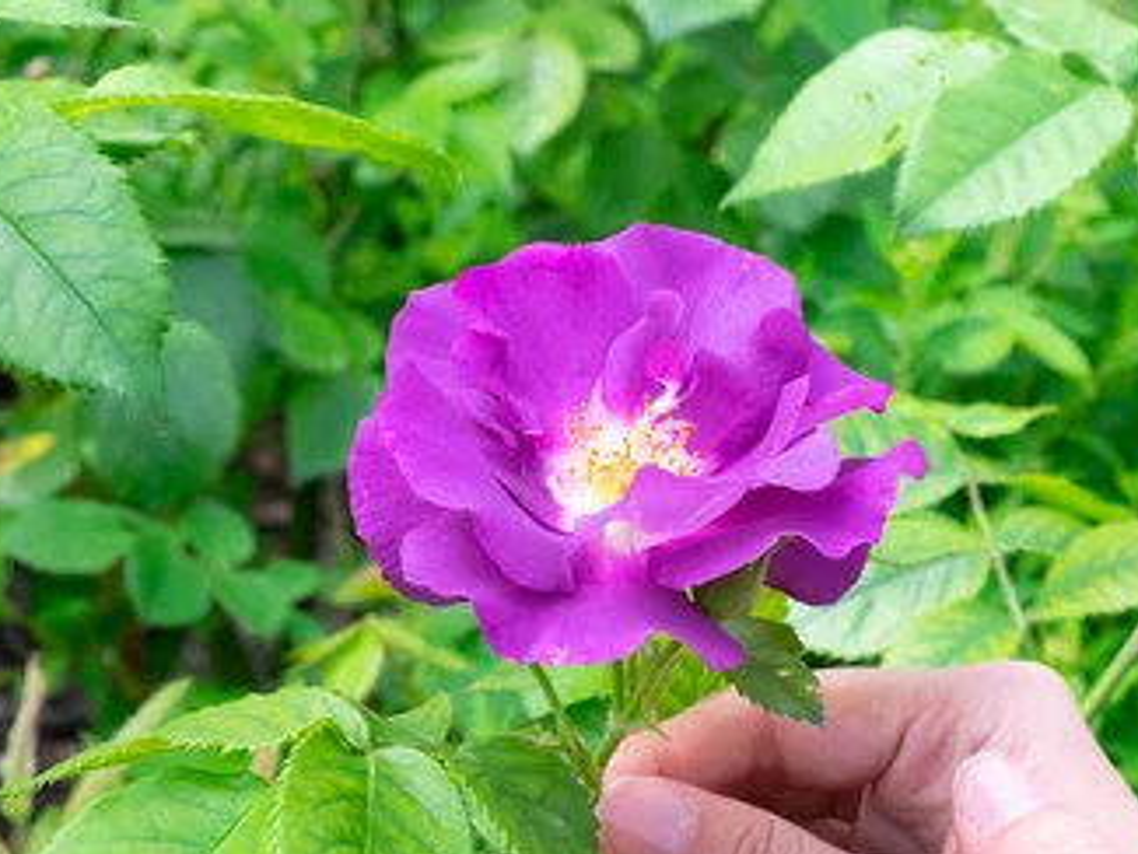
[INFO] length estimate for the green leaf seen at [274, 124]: 2.7 in
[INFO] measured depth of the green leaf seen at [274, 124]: 23.9 in
